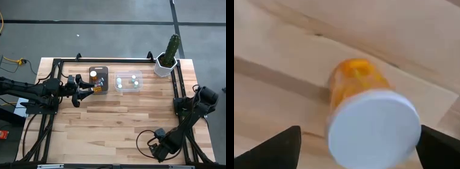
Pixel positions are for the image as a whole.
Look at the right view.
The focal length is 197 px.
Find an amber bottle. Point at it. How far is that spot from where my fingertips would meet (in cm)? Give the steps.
Where the fingertips would meet: pixel (360, 132), depth ≈ 10.9 cm
Amber bottle: pixel (371, 123), depth ≈ 8.7 cm
Ahead = object depth - fingertip depth = 8.7 - 10.9 = -2.2 cm
Right of the fingertips ≈ 0.2 cm
Down from the fingertips ≈ -0.8 cm
Straight-line distance = √(ahead² + right² + down²) = √((-2.2)² + 0.2² + (-0.8)²) = 2.3 cm
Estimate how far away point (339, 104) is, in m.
0.10
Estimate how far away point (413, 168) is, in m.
0.21
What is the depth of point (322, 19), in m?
0.12
